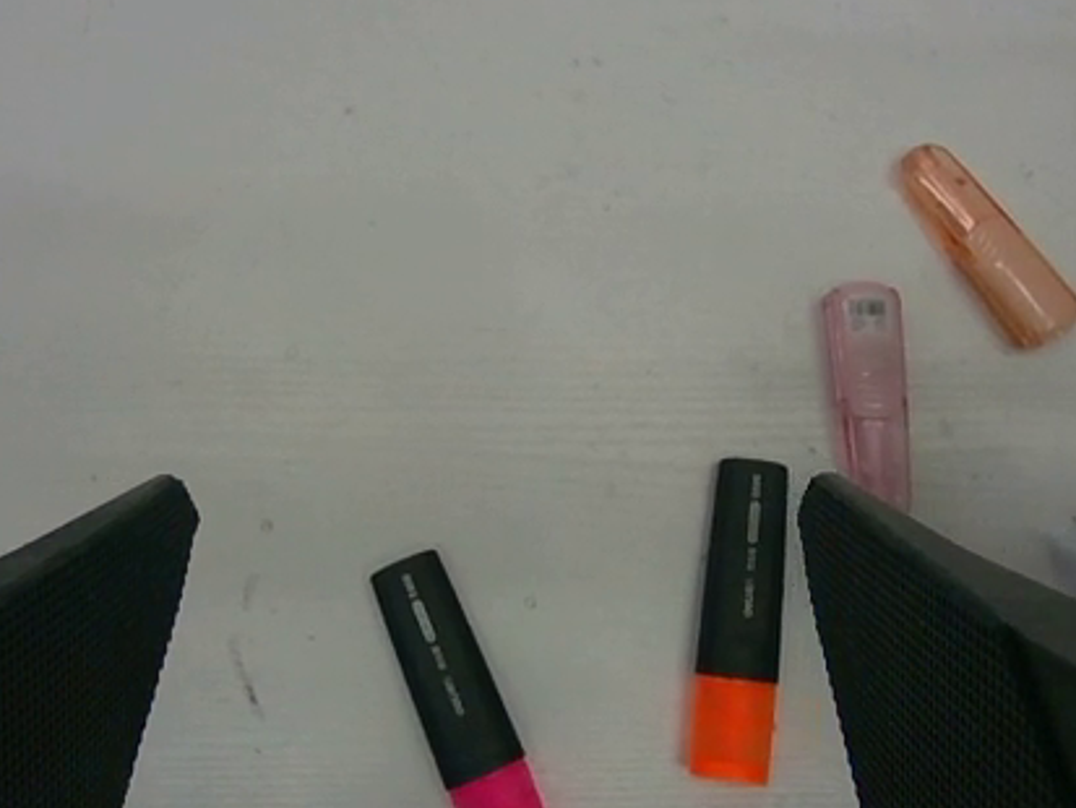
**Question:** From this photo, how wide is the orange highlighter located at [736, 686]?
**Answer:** 2.6 centimetres.

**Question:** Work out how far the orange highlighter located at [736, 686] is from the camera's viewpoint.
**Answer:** 32.7 centimetres.

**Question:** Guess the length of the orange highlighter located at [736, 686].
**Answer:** 10.3 centimetres.

